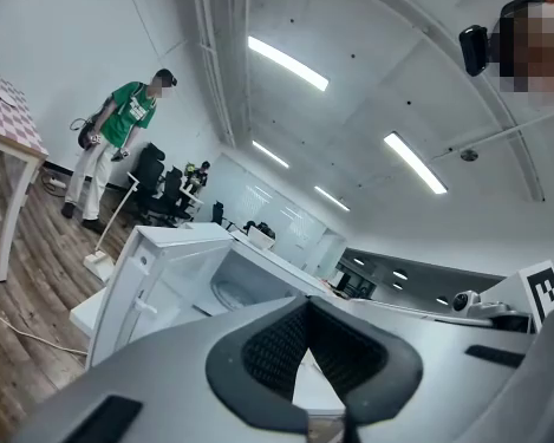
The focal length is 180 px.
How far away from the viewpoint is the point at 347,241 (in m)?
5.81

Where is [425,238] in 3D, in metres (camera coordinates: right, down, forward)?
(3.112, 0.398, 2.987)

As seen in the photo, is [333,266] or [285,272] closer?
[285,272]

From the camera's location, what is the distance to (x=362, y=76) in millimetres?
2010

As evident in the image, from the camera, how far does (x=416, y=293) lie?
529.1 cm

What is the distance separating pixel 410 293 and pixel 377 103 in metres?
6.73

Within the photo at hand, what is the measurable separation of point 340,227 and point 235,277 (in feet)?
18.81

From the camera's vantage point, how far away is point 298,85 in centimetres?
300.6

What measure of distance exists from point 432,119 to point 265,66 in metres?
3.34

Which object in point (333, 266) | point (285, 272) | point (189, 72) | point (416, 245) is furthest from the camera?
point (333, 266)

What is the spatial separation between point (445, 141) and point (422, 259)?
231.9cm

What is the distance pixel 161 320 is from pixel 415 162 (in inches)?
105.10

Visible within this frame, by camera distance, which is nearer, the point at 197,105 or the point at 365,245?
the point at 197,105

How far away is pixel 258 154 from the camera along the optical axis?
596.2 centimetres

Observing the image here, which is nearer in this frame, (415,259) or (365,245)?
(415,259)

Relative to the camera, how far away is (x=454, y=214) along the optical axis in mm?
2518

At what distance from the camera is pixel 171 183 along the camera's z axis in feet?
10.41

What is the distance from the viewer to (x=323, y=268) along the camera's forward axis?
577.8 centimetres

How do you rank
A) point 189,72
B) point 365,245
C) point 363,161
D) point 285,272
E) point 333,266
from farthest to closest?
point 333,266, point 365,245, point 363,161, point 189,72, point 285,272

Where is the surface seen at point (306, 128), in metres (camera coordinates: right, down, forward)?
(0.697, -2.371, 4.131)

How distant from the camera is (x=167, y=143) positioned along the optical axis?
11.454 ft

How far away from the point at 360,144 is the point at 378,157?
1.641 feet

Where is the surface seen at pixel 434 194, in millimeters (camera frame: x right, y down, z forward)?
(3494, -582, 3046)
